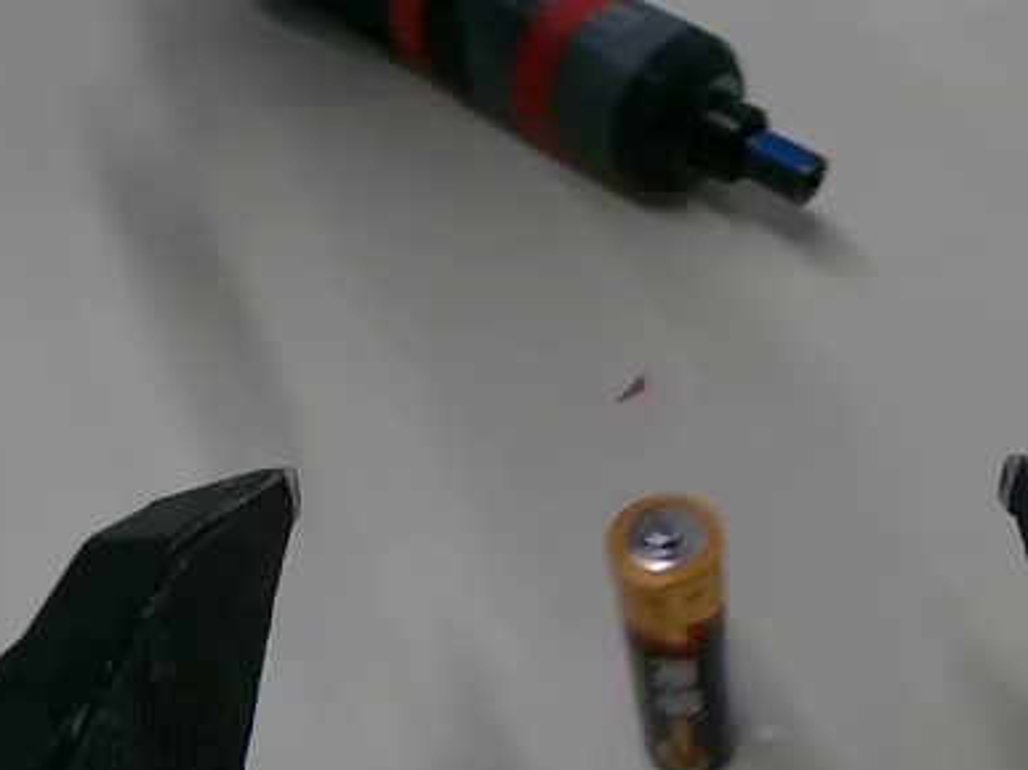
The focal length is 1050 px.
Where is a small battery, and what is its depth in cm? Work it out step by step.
Pixel: (672, 635)
Edges: (628, 640), (724, 636)
Size in pixels = √((724 − 628)² + (640 − 636)²) = 96 px
True size ≈ 1.2 cm
Distance = focal length × true size / size in pixels = 1050 × 1.2 / 96 = 13.1 cm
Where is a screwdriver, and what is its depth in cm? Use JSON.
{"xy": [491, 11], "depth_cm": 22.0}
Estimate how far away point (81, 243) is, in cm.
22.8
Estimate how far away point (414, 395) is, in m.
0.20
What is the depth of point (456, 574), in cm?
17.4
